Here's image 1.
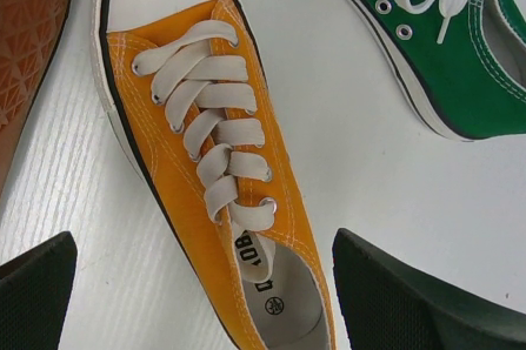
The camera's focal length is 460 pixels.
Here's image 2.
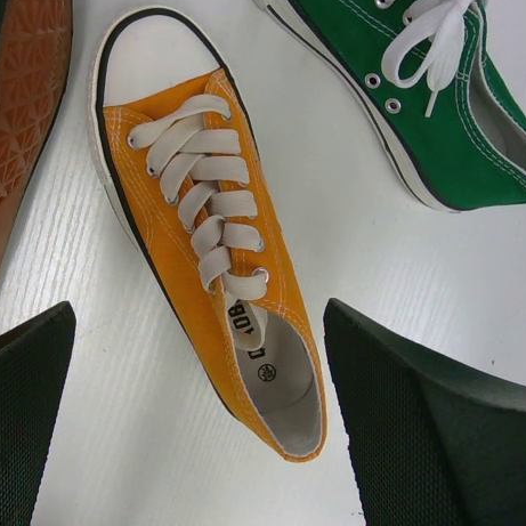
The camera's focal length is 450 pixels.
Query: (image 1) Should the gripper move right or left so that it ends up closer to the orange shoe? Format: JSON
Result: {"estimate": "left"}
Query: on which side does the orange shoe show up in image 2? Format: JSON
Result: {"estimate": "left"}
